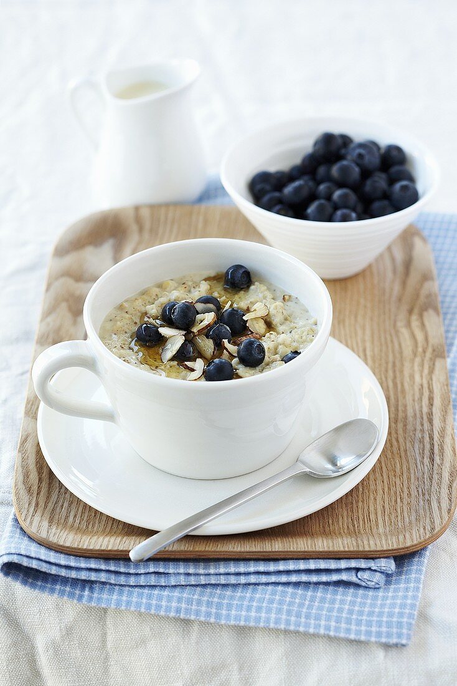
Q: Assess if the white saucer is at a larger distance from the camera than the bowl of blueberries seen at (329,189).
A: no
Q: Assess if the white pitcher is at a larger distance from the camera than the spot at (291,456).
A: yes
Q: Assess if the spot at (355,416) is at a larger distance from the camera than the spot at (451,171).
A: no
Q: How far into the scene is the spot at (49,487), counting from the camera (centimeters)? No need to be exact. Don't use digits.
A: forty-nine centimetres
